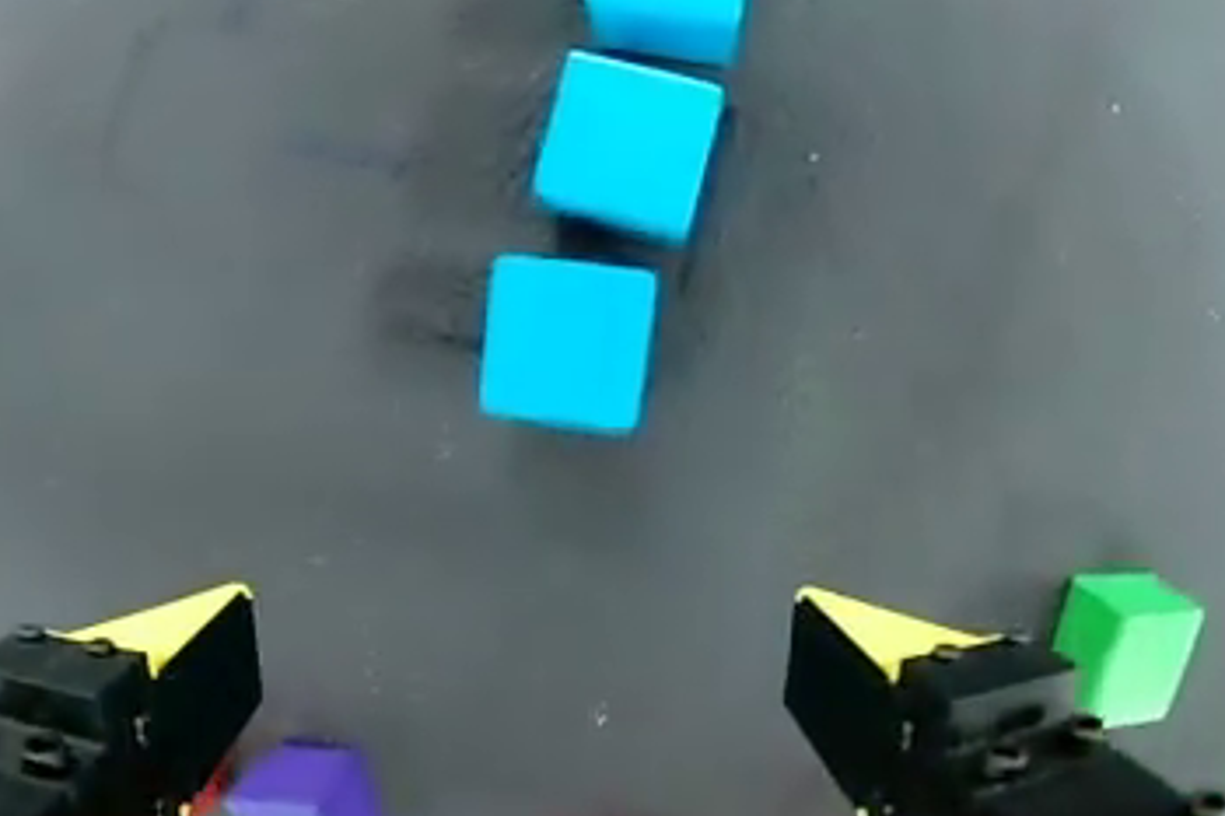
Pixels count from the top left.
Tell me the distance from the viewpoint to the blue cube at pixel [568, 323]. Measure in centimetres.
The estimated depth of the blue cube at pixel [568, 323] from the camera is 13.6 cm.
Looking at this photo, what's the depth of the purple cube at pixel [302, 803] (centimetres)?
In this image, the depth of the purple cube at pixel [302, 803] is roughly 15.8 cm.
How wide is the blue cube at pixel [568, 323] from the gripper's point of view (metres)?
The blue cube at pixel [568, 323] measures 0.031 m across.
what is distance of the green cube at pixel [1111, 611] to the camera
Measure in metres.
In this image, the depth of the green cube at pixel [1111, 611] is roughly 0.122 m.
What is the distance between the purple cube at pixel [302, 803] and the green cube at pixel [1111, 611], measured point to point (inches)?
Straight-line distance, the purple cube at pixel [302, 803] to the green cube at pixel [1111, 611]: 8.1 in.
